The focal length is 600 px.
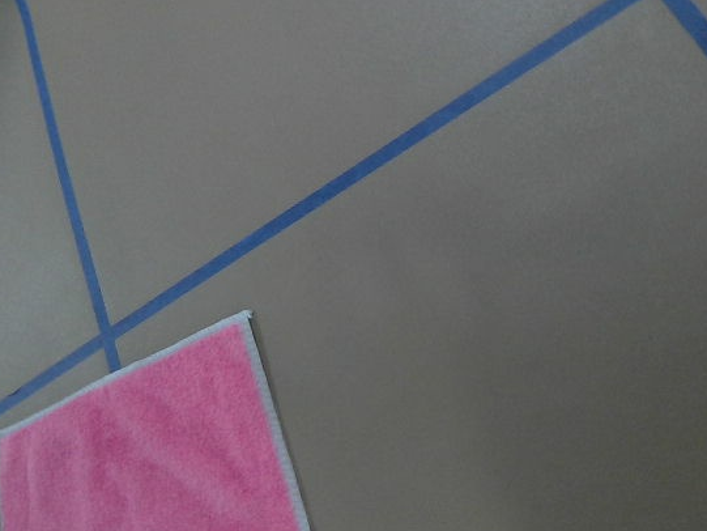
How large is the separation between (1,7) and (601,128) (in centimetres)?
52.9

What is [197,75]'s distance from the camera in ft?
1.375

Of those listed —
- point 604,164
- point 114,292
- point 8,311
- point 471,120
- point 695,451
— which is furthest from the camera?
point 8,311

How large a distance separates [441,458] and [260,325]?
0.429ft

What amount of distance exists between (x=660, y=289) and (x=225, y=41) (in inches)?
12.40

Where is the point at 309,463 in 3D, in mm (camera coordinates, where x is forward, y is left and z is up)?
(332, 24, -108)

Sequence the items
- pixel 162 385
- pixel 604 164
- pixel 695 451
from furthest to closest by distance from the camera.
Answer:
pixel 162 385, pixel 604 164, pixel 695 451

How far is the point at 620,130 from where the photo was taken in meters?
0.286

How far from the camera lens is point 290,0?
393mm

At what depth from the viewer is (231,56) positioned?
0.408 metres

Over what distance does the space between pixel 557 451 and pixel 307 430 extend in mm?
133

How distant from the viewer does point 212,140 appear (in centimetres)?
40.3

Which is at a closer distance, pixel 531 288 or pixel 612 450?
pixel 612 450

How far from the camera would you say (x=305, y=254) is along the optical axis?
14.00 inches

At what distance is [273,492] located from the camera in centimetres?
33.5

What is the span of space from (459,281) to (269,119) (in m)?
0.165

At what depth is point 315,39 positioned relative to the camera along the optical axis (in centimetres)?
37.8

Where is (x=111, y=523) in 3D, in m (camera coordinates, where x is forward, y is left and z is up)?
(0.380, 0.148, -0.158)

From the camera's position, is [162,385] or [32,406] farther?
[32,406]

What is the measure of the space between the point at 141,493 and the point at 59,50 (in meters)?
0.353

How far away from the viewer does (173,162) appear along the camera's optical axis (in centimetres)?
41.5

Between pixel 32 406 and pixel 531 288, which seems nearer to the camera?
pixel 531 288

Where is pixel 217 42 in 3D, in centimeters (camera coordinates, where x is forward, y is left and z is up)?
(41.6, 9.4, 15.4)
